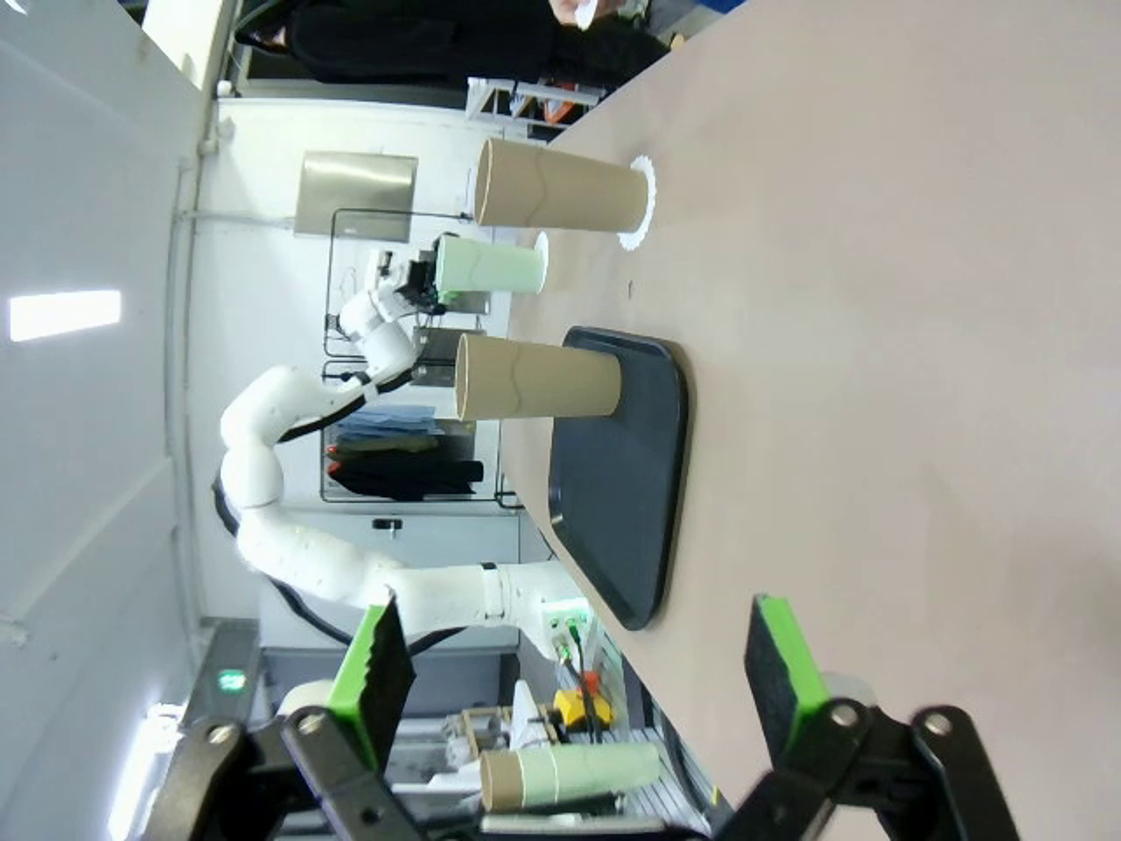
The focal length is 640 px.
What is the distance between the tan cup at <508, 377> and the black tray at <613, 465>, measured point to point? Answer in cm.
Answer:
14.0
How long do you think the tan cup at <508, 377> is? Answer in cm.
Answer:
16.2
Let's figure out how wide the tan cup at <508, 377> is. Answer in cm.
Answer:
6.9
